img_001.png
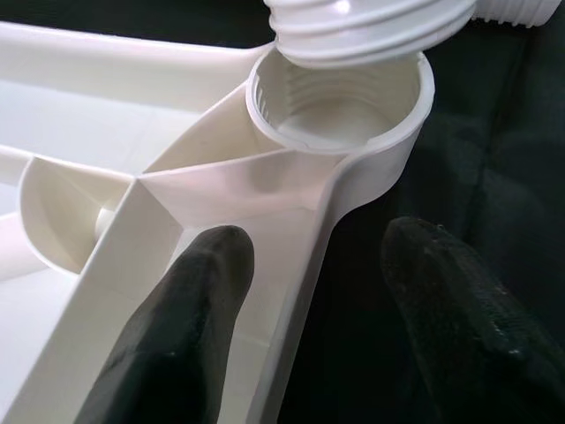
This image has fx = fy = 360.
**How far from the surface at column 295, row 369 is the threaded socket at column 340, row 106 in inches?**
Around 4.0 inches, point to point.

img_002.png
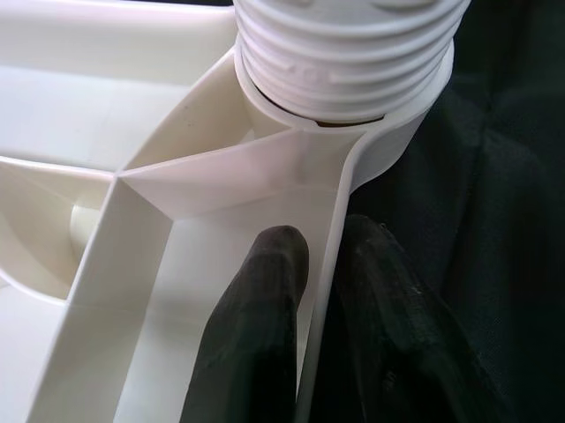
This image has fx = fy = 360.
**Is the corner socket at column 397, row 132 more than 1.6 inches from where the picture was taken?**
Yes

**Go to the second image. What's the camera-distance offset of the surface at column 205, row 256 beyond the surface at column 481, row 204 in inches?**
1.0 inches, approximately.

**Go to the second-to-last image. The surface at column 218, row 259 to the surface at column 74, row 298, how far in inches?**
Estimated: 1.4 inches.

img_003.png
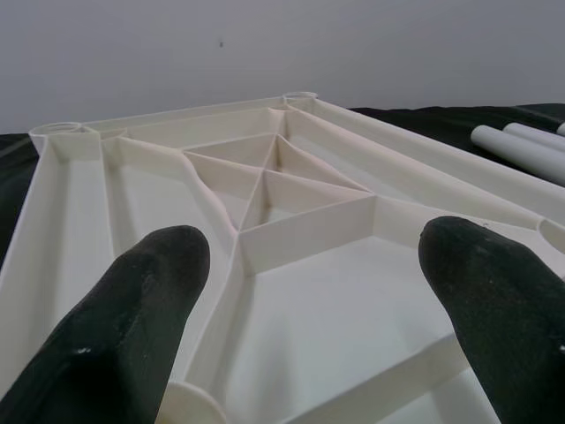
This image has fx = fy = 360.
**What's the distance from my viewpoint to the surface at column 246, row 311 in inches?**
Somewhere near 7.4 inches.

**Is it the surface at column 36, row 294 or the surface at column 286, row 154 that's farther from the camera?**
My answer is the surface at column 286, row 154.

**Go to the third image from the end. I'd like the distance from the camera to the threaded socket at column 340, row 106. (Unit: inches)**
Around 5.7 inches.

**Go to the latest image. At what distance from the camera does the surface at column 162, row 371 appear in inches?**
I'd estimate 2.9 inches.

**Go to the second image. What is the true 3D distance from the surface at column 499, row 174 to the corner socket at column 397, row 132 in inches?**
roughly 1.6 inches

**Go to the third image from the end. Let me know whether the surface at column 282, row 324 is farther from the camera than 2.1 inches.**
Yes

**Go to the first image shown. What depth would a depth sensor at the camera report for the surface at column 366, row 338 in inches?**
Close to 3.5 inches.

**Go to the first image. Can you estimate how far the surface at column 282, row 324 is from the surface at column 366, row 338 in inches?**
About 1.2 inches, straight-line.

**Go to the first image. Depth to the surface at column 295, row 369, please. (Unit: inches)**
I'd estimate 3.5 inches.

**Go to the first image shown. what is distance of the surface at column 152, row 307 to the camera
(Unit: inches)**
That's 2.5 inches.

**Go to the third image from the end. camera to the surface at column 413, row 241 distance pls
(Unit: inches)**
Roughly 3.6 inches.

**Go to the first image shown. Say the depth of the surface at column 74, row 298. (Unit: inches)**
I'd say 3.2 inches.

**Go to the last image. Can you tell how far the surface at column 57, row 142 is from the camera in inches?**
The surface at column 57, row 142 sits about 14.7 inches away.

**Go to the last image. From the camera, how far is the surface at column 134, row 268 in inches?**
Looks like 2.7 inches.

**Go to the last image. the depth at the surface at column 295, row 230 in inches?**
It's about 9.1 inches away.

